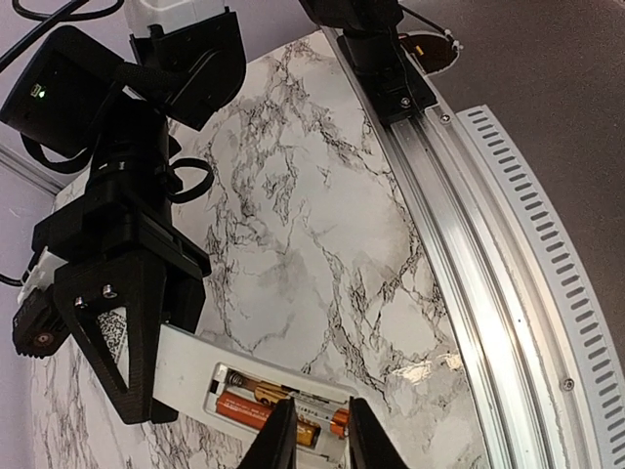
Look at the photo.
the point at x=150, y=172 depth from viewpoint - 17 centimetres
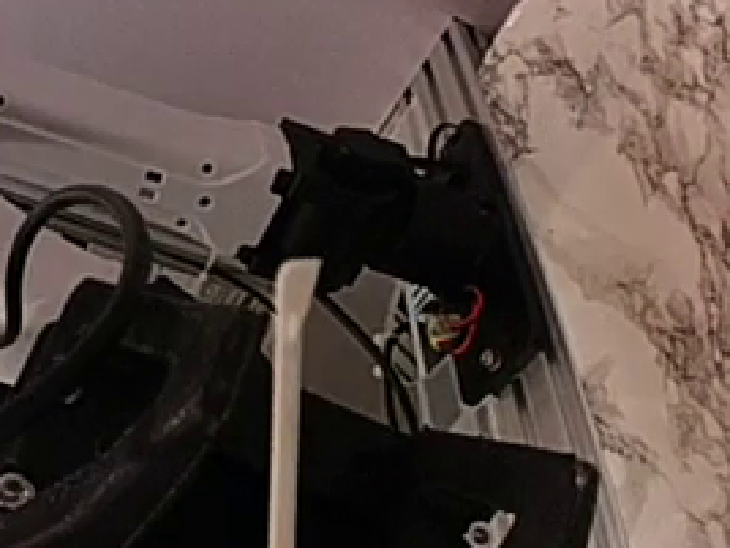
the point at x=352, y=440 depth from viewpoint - 19 centimetres
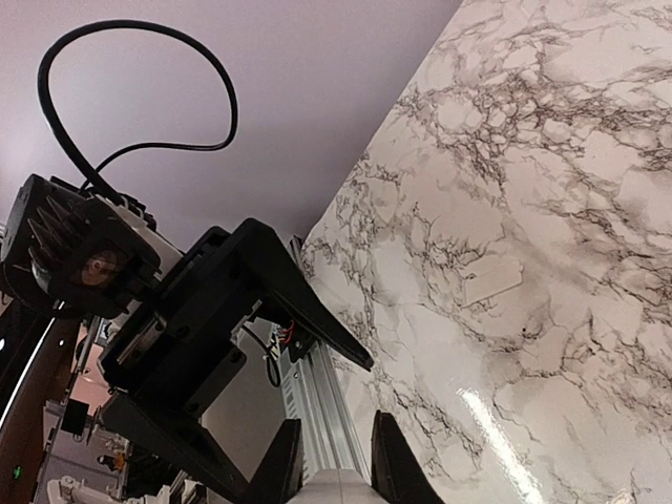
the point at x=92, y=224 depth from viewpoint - 10 centimetres
